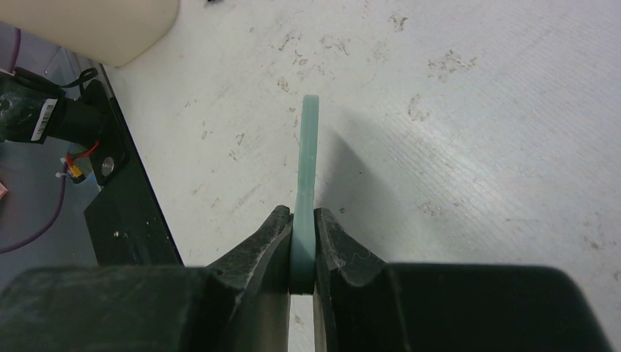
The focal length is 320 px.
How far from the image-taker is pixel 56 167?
1.857 feet

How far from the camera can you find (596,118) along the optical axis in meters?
0.218

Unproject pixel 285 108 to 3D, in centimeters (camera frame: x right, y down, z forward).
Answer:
(-2.4, -7.3, 34.7)

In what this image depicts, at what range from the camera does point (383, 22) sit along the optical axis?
1.024 ft

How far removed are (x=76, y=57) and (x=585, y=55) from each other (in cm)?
77.8

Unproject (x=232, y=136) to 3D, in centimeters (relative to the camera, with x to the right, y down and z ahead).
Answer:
(-8.9, -4.6, 37.6)

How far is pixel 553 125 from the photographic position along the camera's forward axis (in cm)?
22.9

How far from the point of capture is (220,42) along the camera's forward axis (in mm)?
422

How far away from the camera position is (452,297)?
3.1 centimetres

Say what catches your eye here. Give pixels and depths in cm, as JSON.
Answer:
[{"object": "bin", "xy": [109, 22], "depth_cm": 43.6}, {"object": "thin handle", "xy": [309, 147], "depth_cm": 17.6}]

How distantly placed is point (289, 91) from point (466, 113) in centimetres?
18.0

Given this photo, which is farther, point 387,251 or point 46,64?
point 46,64

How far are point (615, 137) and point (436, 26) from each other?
0.524ft

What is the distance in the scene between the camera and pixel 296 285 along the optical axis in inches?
4.73

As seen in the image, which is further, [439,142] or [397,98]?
[397,98]

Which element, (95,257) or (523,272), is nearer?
(523,272)

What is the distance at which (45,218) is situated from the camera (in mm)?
548

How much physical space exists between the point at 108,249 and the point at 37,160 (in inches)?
12.71
